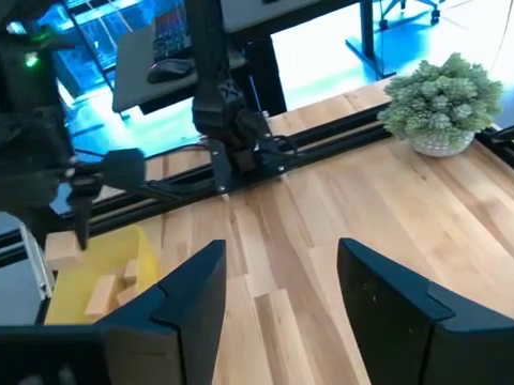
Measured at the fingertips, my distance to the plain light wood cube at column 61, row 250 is 32.8 centimeters.
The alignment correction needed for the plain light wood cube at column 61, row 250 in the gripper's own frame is 21.0 centimeters left and 12.6 centimeters down.
